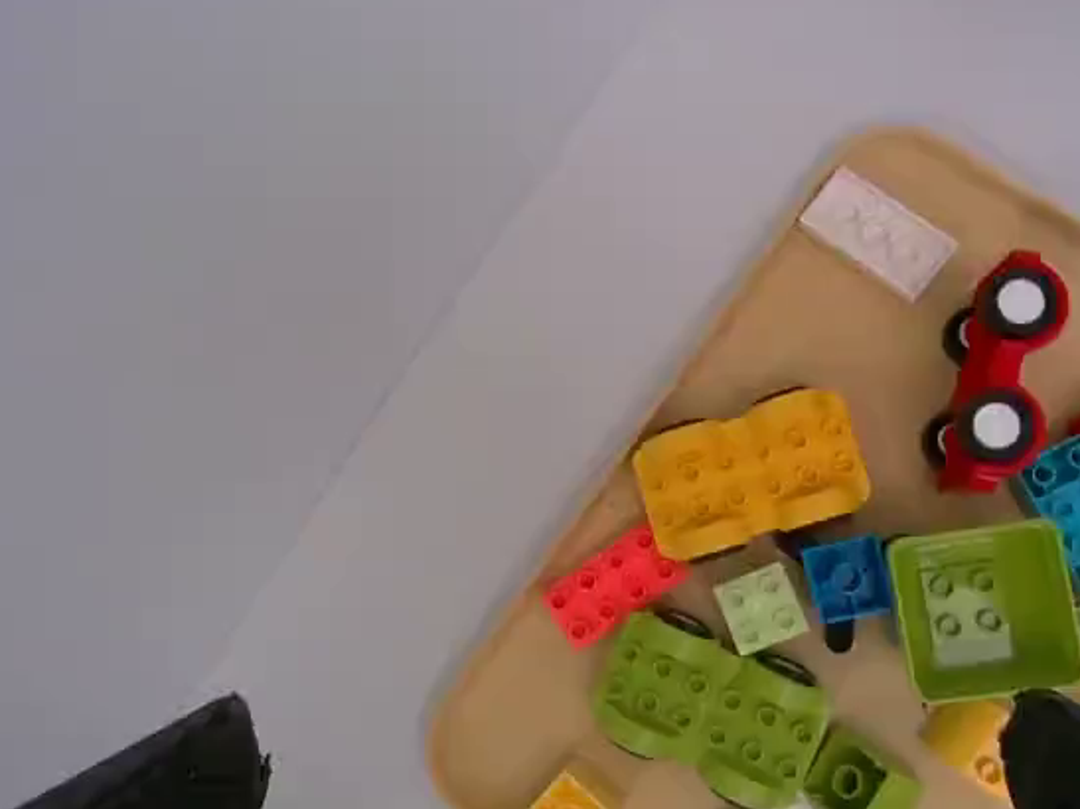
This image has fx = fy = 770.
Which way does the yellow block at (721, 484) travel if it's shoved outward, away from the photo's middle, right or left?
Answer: Right.
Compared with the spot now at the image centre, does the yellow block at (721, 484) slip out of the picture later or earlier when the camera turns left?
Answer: Earlier.
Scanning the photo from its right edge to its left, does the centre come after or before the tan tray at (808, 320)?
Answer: After.
